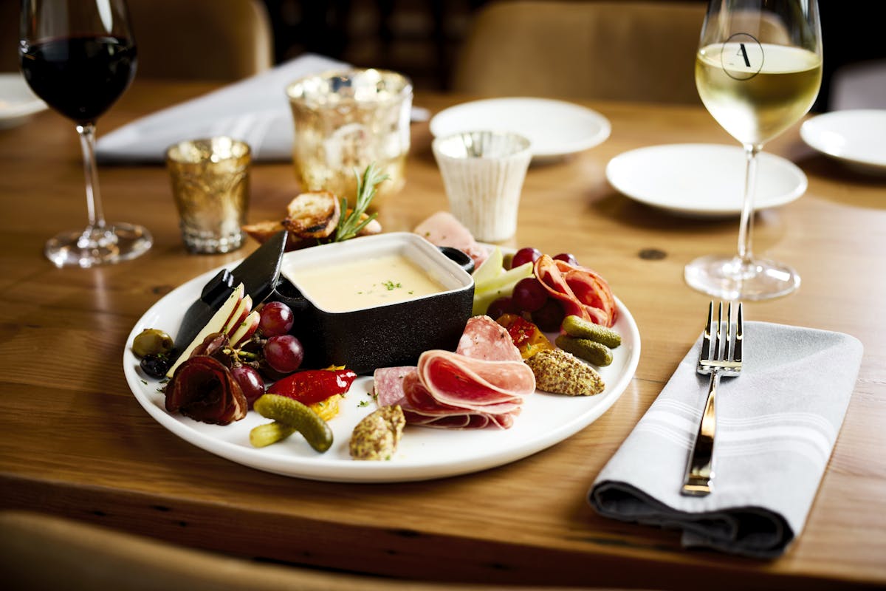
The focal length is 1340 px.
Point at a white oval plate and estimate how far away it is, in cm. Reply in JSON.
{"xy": [357, 401], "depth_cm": 78.3}
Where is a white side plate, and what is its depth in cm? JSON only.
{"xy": [701, 179], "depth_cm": 115.8}
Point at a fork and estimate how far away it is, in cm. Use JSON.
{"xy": [714, 367], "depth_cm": 80.5}
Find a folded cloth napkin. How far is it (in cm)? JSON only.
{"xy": [745, 449], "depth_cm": 72.1}
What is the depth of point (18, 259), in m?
1.035
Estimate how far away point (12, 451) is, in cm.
76.2
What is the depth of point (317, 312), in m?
0.801
